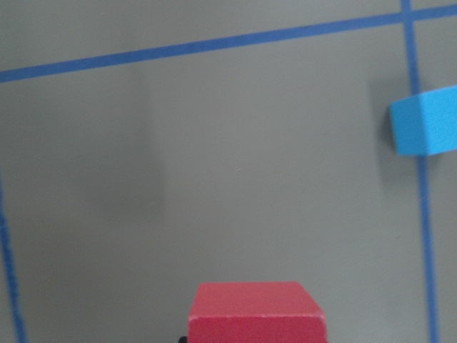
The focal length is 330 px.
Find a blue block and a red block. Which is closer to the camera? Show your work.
Blue block: at (424, 118), depth ≈ 27.0 cm
Red block: at (230, 312), depth ≈ 12.5 cm
Comparison: 12.5 < 27.0
Answer: red block
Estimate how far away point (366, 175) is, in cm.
31.6
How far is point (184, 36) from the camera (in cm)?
30.1
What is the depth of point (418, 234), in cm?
32.1
